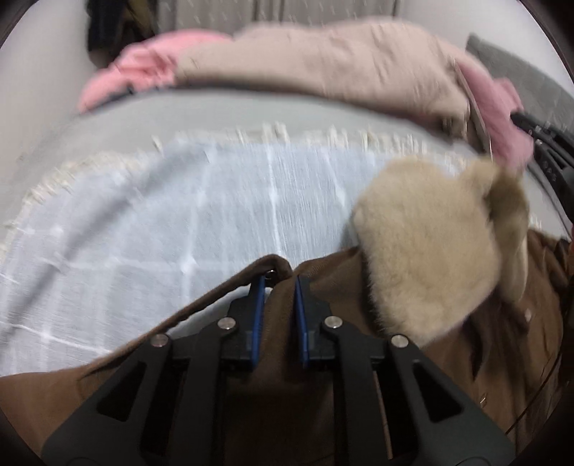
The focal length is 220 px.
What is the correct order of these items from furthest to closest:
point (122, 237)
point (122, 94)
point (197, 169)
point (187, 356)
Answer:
point (122, 94) → point (197, 169) → point (122, 237) → point (187, 356)

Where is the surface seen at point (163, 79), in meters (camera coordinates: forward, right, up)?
(0.360, -0.265, 0.341)

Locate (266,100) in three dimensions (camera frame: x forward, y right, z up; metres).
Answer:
(0.353, -0.026, 0.237)

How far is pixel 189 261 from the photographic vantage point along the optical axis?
147 mm

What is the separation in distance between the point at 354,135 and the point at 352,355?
31.0 centimetres

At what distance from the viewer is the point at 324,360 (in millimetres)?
67

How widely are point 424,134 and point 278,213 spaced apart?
427mm

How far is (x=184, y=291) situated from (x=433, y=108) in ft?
1.88

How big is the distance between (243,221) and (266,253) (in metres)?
0.03

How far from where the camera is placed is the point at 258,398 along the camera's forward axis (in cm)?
7.6

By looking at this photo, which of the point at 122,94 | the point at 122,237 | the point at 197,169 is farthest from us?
the point at 122,94

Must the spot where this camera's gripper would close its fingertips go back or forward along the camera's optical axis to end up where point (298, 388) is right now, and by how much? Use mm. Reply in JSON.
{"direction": "back", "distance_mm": 50}

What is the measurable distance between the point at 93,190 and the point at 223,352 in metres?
0.21

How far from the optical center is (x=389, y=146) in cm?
29.1

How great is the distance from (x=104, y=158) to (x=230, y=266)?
0.24 metres

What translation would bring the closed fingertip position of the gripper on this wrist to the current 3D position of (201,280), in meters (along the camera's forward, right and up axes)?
(0.010, -0.053, 0.000)

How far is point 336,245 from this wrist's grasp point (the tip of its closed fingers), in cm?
6.3

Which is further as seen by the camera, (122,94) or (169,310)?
(122,94)

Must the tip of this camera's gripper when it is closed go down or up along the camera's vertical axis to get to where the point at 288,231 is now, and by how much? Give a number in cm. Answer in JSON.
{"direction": "up", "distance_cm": 3.4}

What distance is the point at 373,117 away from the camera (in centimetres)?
37.5

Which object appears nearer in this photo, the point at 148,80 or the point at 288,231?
the point at 288,231

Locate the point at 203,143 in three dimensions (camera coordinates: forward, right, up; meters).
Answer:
(0.233, -0.090, 0.100)

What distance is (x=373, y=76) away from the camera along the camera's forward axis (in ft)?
1.18

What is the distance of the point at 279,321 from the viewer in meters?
0.10

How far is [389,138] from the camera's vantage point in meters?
0.32

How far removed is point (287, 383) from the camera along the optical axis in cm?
8.2

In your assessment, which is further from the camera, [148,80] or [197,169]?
[148,80]
